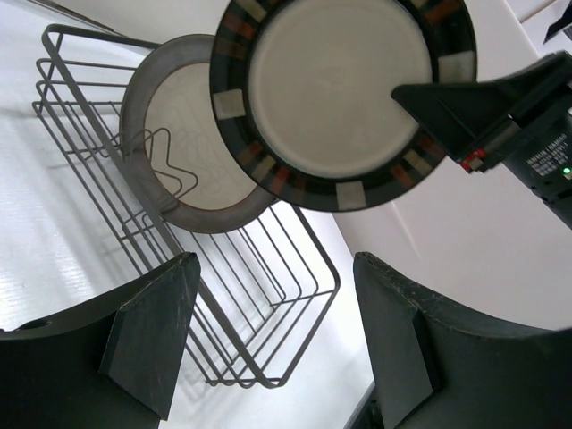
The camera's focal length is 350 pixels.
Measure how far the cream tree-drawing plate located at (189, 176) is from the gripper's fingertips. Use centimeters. Approx. 31 centimeters
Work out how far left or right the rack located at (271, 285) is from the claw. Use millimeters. Left by 22 millimeters
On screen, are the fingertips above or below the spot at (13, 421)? Above
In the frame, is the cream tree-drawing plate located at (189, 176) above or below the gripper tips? Above
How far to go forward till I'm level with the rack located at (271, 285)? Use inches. Approx. 8 inches
